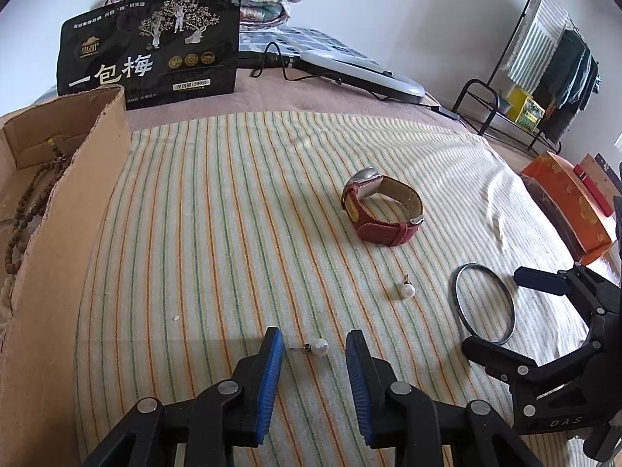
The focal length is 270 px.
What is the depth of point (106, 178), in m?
0.13
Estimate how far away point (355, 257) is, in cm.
16.6
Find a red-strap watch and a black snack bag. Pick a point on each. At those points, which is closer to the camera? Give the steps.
Red-strap watch: at (368, 182), depth ≈ 18.3 cm
Black snack bag: at (198, 60), depth ≈ 22.5 cm
Comparison: 18.3 < 22.5
Answer: red-strap watch
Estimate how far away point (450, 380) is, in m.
0.13
